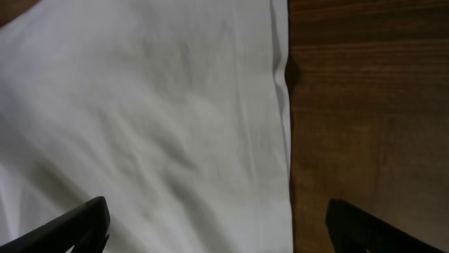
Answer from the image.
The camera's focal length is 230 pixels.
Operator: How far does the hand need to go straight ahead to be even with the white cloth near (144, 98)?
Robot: The white cloth near (144, 98): 11.8 cm.
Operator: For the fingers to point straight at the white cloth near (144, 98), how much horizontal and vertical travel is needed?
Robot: Approximately 6.9 cm left and 1.1 cm up.
